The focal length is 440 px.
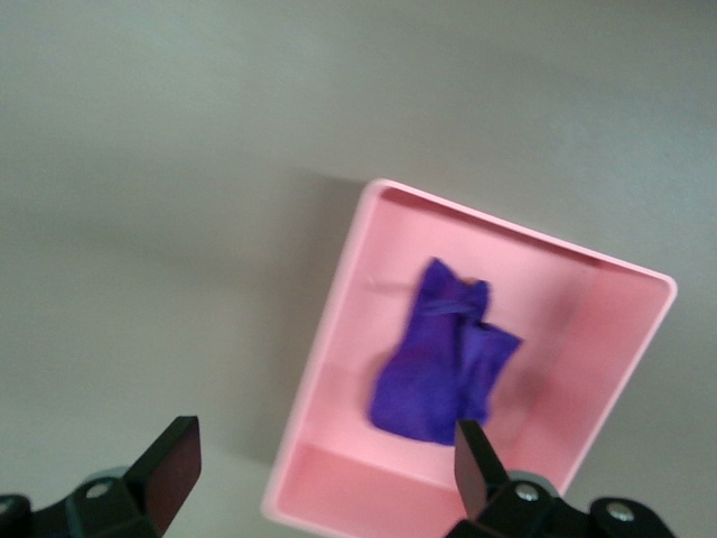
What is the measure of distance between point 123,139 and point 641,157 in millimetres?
483

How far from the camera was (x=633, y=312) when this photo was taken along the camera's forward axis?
1.163 feet

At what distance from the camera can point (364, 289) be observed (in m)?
0.439

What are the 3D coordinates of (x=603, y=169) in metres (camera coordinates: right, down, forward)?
(0.222, -0.093, 0.395)

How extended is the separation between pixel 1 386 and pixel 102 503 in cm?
53.8

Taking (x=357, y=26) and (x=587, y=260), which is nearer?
(x=357, y=26)

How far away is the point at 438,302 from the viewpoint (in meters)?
0.414

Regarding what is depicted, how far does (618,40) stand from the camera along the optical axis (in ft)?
1.204

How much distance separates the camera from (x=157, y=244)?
1.439 ft

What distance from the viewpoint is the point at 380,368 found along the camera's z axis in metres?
0.462

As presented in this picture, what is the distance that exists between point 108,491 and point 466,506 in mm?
100

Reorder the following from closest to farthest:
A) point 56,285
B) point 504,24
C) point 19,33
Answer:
1. point 504,24
2. point 19,33
3. point 56,285

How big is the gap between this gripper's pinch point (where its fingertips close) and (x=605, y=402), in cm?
28.9

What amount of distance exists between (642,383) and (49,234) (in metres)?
0.634

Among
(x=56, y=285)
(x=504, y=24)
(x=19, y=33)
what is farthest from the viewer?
(x=56, y=285)

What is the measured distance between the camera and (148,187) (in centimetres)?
42.3

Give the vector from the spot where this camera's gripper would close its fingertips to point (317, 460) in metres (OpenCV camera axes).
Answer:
(-0.037, 0.148, 0.310)

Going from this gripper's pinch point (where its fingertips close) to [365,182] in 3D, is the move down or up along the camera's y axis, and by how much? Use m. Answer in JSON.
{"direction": "up", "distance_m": 0.144}

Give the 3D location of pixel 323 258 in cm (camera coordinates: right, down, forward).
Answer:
(-3.8, -1.2, 43.4)

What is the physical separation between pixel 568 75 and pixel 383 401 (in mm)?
347

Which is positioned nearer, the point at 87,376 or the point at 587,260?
the point at 587,260

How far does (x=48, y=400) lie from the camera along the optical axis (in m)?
0.498

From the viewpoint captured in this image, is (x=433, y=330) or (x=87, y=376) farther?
(x=87, y=376)

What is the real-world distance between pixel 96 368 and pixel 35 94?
28.7 centimetres

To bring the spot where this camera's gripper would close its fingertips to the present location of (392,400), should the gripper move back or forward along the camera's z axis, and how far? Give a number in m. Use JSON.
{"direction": "forward", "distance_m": 0.269}

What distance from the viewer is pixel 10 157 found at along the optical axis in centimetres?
42.4

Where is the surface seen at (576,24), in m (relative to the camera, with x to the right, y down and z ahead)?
(0.183, -0.210, 0.366)
